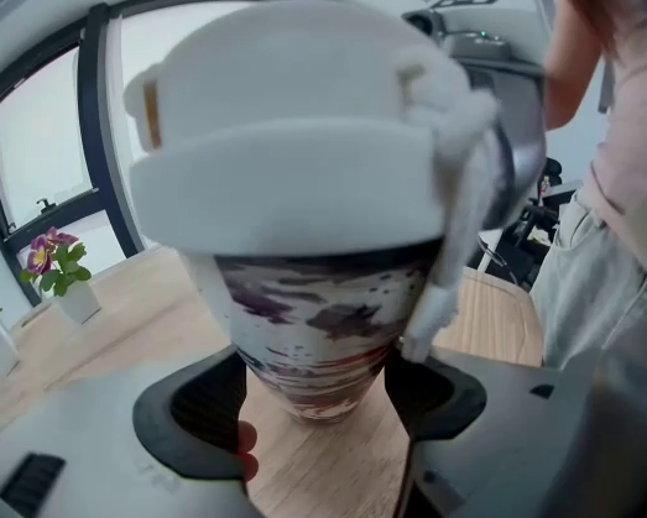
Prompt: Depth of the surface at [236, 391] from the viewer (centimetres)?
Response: 8.4

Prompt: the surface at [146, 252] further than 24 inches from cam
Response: no

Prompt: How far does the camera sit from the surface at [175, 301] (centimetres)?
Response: 22.2

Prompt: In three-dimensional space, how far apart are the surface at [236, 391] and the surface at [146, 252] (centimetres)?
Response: 47.4

